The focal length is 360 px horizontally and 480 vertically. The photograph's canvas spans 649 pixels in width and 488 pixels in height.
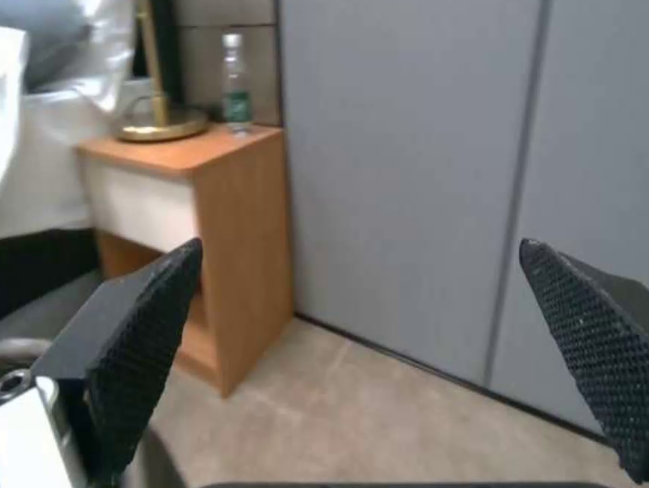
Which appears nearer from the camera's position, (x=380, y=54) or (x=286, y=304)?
(x=380, y=54)

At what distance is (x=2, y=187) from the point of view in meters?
0.721

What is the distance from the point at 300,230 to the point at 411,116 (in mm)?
398

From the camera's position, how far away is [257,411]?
2.804 ft

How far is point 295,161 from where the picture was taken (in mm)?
944

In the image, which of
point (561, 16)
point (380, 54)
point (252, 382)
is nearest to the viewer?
point (561, 16)

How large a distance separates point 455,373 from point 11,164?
1013mm

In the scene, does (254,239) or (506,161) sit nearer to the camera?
(506,161)

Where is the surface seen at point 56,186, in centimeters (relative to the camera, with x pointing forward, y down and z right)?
(82.1, -9.7, -60.5)

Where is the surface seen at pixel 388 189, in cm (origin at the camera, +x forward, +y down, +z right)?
(83.6, -9.3, 14.6)

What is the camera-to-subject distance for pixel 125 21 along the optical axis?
3.087ft

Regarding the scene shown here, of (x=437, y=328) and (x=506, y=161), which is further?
(x=437, y=328)

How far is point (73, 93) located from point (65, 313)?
389mm

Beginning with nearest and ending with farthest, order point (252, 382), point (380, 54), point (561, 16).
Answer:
point (561, 16), point (380, 54), point (252, 382)

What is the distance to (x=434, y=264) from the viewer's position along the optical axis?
838mm

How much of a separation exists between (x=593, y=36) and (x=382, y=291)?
0.575 meters

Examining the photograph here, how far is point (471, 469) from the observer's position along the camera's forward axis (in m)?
0.728

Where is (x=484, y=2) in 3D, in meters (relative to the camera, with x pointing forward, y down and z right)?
(0.617, -0.310, 0.274)

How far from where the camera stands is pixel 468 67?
2.185ft

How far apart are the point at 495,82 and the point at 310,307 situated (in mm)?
665

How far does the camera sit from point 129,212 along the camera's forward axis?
794 mm

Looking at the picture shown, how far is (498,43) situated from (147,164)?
0.671m

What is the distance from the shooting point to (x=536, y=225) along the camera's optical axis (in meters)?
0.694
